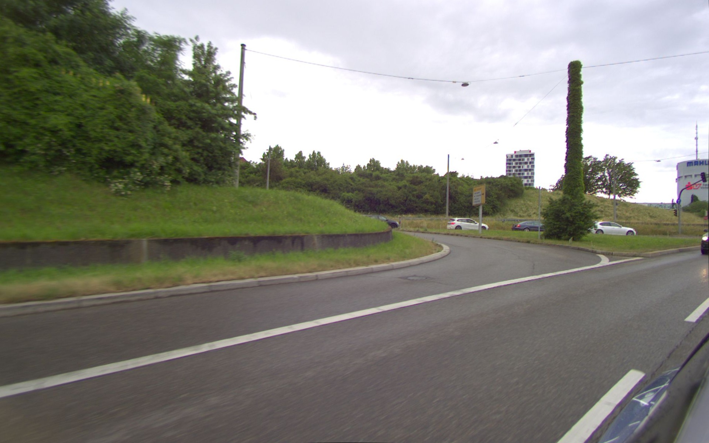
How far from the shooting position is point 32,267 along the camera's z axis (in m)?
7.19

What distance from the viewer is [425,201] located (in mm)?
63338

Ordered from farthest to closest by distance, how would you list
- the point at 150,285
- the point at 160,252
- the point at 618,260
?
1. the point at 618,260
2. the point at 160,252
3. the point at 150,285

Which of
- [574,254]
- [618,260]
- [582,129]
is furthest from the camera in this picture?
[582,129]

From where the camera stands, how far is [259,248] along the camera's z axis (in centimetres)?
1060

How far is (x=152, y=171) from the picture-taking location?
1195 cm

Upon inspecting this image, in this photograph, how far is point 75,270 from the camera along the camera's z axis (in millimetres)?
7354

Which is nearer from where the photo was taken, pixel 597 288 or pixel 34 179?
pixel 597 288

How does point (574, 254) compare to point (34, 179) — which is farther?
point (574, 254)

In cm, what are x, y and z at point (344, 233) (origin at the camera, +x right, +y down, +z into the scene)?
(-19, 54, 1279)

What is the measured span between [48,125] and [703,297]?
16.4 meters

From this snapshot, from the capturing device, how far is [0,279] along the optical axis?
6.37 metres

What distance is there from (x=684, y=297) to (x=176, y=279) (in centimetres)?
1000

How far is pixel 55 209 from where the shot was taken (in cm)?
932

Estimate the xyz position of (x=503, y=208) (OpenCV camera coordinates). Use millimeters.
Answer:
(27584, -1455, 65643)

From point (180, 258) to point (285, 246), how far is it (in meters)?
3.07

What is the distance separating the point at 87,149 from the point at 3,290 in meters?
6.77

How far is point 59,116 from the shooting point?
10689 millimetres

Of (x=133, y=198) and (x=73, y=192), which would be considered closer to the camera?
(x=73, y=192)

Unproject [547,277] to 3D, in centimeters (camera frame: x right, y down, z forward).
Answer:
(510, 150, 948)

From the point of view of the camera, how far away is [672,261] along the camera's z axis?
1378 cm

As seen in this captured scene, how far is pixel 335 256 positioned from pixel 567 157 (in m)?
21.4

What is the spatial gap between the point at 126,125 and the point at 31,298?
24.1ft
